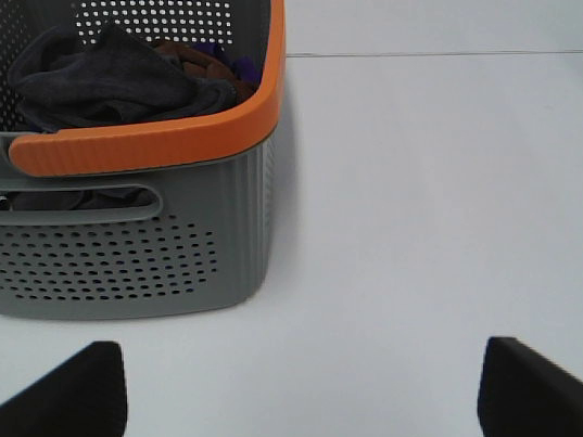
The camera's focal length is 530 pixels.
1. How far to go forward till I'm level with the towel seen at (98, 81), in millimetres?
363
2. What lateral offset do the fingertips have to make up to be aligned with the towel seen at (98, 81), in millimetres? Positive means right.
-163
